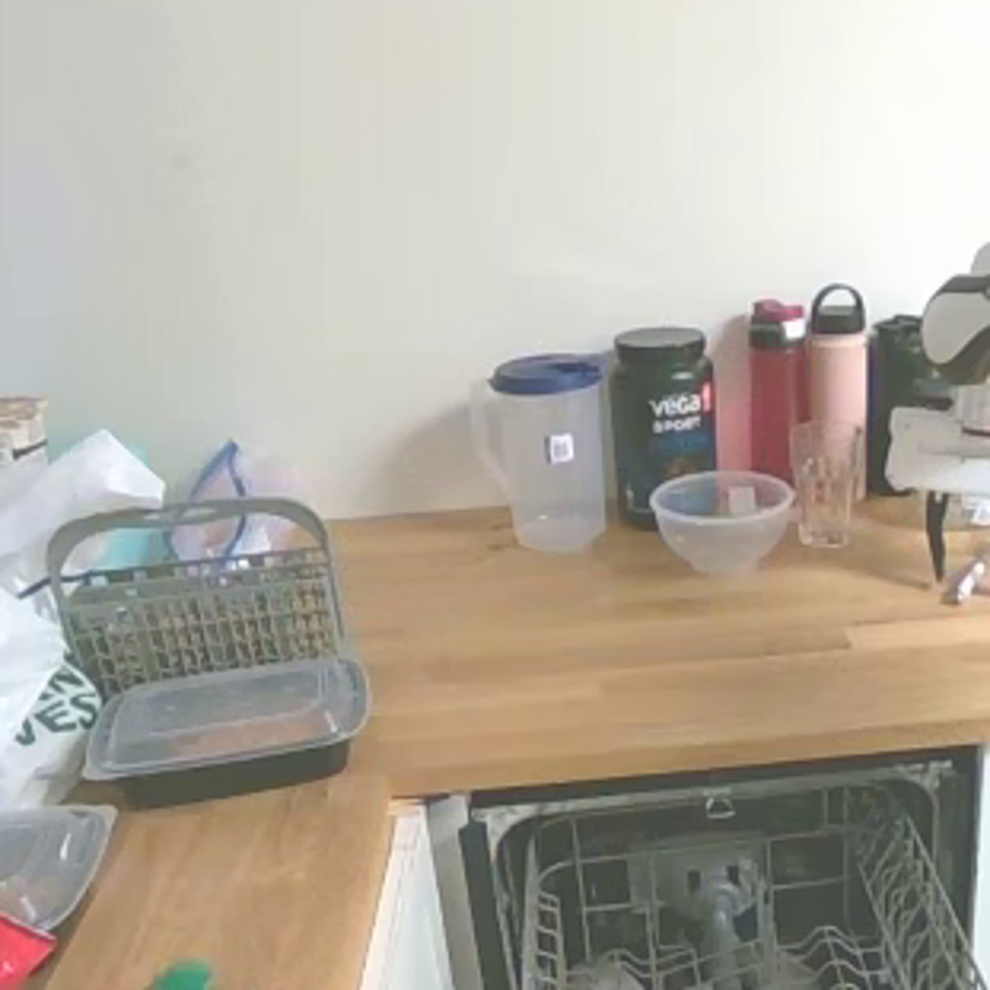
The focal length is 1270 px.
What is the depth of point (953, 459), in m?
1.294
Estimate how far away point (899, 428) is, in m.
1.307
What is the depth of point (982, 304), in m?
1.092
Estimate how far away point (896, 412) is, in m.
1.318
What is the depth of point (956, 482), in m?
1.298
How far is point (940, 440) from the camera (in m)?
1.296
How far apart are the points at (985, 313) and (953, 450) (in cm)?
22.9
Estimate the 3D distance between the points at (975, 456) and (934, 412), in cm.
6.3
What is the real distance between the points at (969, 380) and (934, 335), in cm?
5.1
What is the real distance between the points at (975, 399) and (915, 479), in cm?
10.9
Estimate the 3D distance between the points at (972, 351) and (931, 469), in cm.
21.6
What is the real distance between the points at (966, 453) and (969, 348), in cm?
20.2
